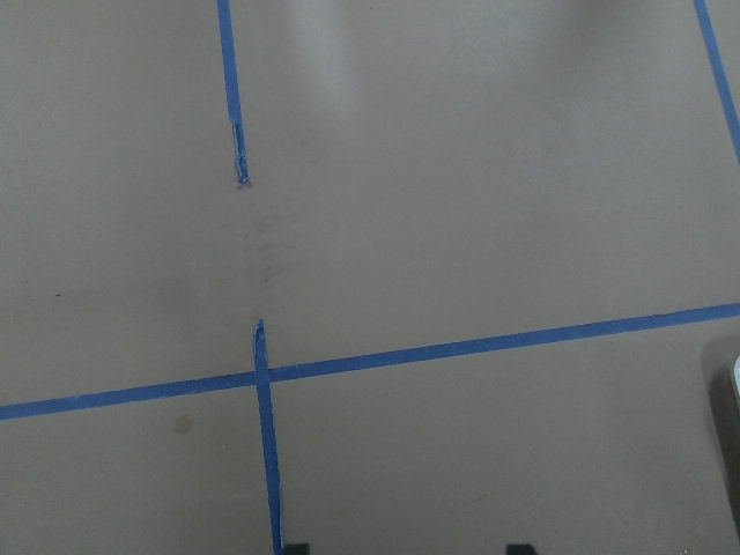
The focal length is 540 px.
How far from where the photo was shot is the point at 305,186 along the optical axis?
42.0cm

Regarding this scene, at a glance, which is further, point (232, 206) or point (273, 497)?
point (232, 206)

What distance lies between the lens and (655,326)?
0.408 meters

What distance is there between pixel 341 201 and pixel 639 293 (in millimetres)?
239

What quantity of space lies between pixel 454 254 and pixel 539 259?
65 millimetres

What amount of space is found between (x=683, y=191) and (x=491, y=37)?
0.198m

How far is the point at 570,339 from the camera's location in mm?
405

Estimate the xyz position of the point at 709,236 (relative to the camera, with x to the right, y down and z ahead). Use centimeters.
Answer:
(26.5, -3.5, 41.9)

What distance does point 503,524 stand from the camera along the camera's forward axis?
1.251ft

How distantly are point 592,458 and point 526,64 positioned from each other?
313mm

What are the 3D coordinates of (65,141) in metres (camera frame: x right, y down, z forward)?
(-0.240, -0.109, 0.422)

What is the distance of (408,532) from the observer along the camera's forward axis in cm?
37.9

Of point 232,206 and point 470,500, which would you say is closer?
point 470,500

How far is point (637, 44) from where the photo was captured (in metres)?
0.446

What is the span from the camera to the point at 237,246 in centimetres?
41.1

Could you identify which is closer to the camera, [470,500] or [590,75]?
[470,500]

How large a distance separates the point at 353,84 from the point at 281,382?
0.242 m

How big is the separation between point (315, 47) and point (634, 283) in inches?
12.40

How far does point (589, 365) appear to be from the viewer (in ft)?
1.315

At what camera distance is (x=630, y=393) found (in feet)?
1.305

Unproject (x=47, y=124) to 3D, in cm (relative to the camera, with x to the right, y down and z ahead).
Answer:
(-25.5, -12.4, 42.4)
